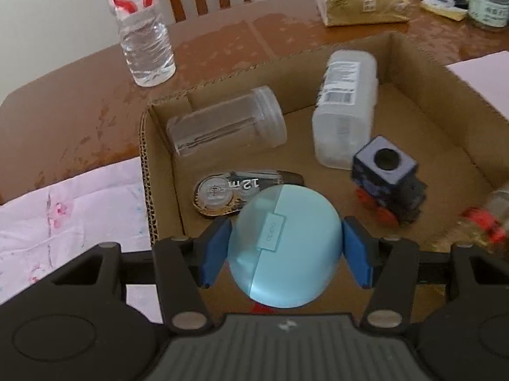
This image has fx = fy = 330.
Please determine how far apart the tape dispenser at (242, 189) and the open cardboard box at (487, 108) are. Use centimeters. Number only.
20

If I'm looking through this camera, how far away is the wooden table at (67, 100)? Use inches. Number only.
16

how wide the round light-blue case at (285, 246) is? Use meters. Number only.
0.05

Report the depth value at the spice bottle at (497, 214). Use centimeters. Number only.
17

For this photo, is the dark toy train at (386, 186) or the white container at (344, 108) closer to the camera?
dark toy train

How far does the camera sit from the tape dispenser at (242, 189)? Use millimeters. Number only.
249

